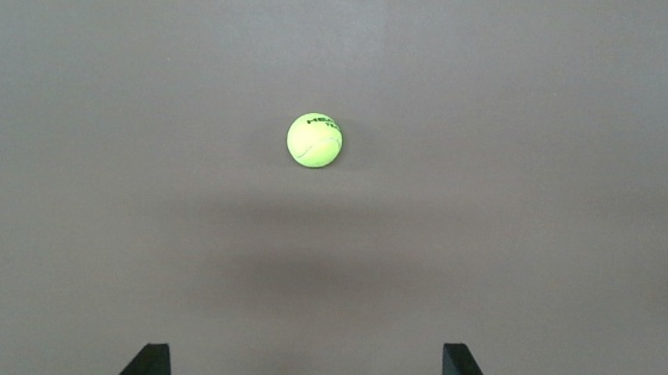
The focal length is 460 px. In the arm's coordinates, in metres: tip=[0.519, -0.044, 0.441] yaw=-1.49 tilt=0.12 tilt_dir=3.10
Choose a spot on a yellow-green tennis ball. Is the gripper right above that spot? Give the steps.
Yellow-green tennis ball: at (313, 141)
Spot straight below the gripper: (333, 160)
Offset right in the image ≈ -0.022 m
Offset up in the image ≈ 0.026 m
Image right, in the arm's axes = (cos(yaw), sin(yaw)) = (cos(-1.49), sin(-1.49)) = (0.081, -0.997)
Image up, in the arm's axes = (-sin(yaw), cos(yaw)) = (0.997, 0.081)
Move = offset right * image right + offset up * image up = -0.022 * (0.081, -0.997) + 0.026 * (0.997, 0.081) = (0.024, 0.024) m
Goal = tip + move = (0.519, -0.044) + (0.024, 0.024) = (0.543, -0.020) m
Length of the move = sqrt(0.024^2 + 0.024^2) = 0.034 m
Lined up (within 0.02 m)? 0.034 >= 0.02, so no
